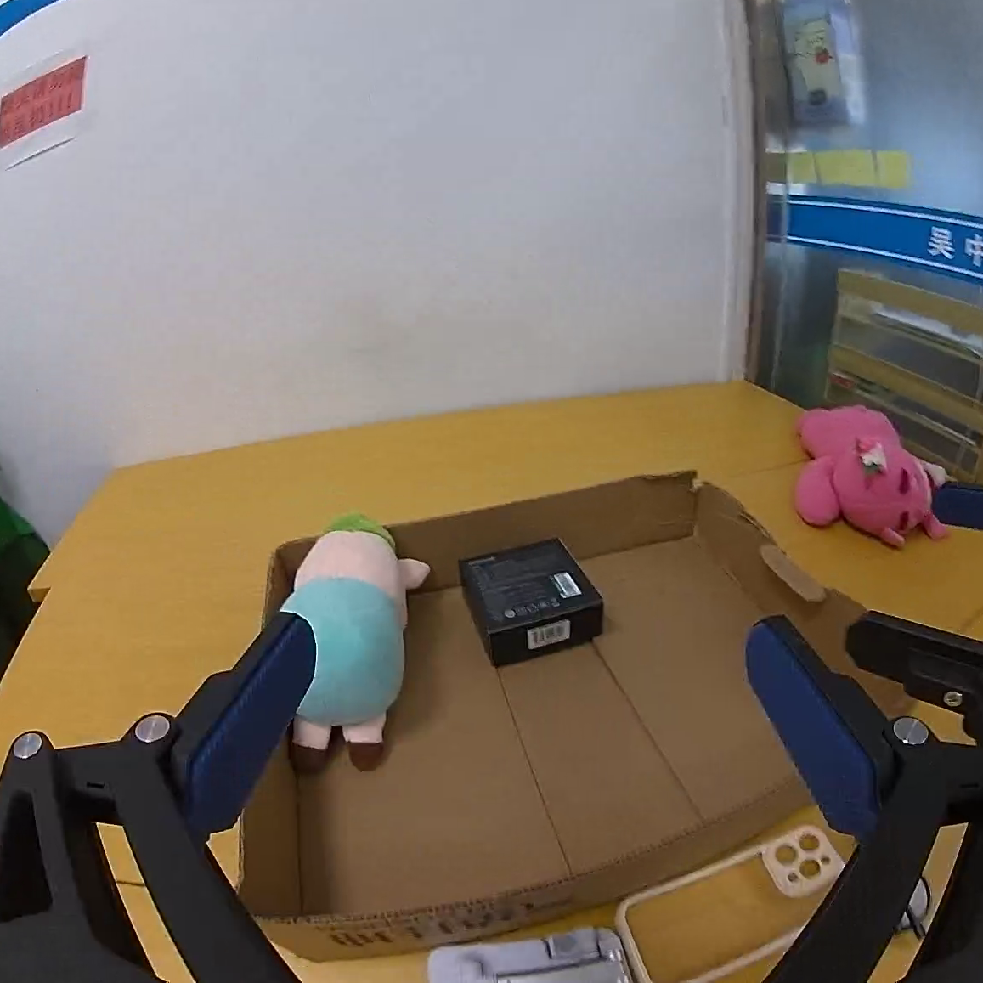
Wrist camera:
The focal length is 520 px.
How wide do my fingers need to spread to hold the black box seen at column 531, row 601? Probably around 4.0in.
For this photo, is the black box seen at column 531, row 601 or the cardboard box seen at column 540, row 789 closer to the camera? That would be the cardboard box.
i need the depth for the pink plush toy seen at column 861, row 474 About 21.6in.
